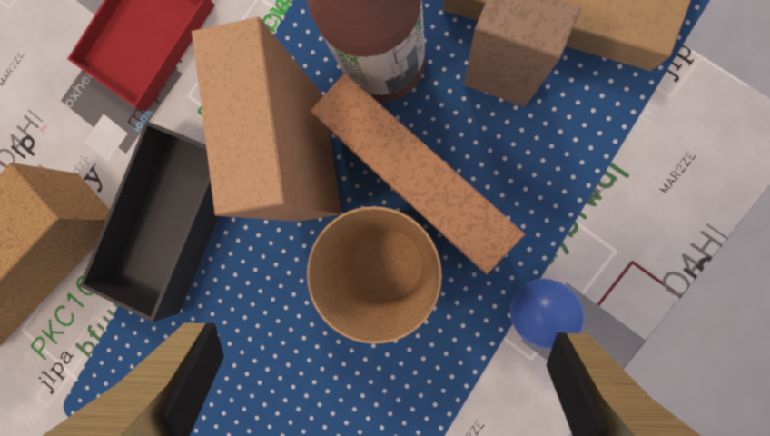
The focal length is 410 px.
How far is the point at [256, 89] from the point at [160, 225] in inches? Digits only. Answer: 6.5
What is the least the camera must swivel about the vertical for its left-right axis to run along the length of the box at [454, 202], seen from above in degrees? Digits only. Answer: 43
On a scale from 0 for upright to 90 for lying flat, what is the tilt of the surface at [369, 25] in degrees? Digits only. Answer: 31
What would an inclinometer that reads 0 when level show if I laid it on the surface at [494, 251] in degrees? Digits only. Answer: 0
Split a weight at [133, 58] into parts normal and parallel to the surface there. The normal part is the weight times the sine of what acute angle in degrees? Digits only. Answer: 90
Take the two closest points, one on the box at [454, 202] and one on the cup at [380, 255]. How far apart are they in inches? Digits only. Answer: 0.2
